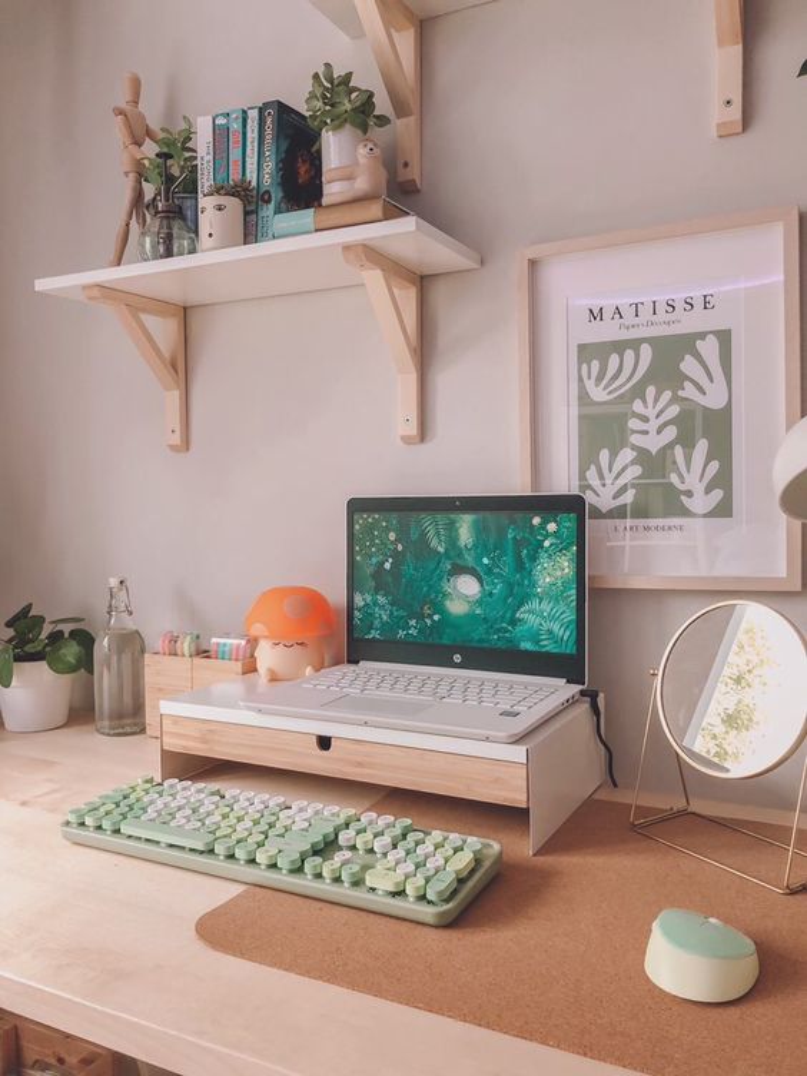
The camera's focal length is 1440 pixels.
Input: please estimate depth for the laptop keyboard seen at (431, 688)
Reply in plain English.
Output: Looks like 5.3ft.
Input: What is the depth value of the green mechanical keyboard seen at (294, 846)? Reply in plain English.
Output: Close to 4.5ft.
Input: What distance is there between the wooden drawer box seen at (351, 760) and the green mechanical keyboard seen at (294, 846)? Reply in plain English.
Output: Around 0.5ft, point to point.
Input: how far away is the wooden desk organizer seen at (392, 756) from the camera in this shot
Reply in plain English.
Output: 4.9ft.
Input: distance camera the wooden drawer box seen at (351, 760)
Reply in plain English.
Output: Around 5.0ft.
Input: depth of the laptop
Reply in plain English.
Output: The camera is 5.6ft from the laptop.
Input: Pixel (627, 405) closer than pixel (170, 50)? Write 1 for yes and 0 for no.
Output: 1
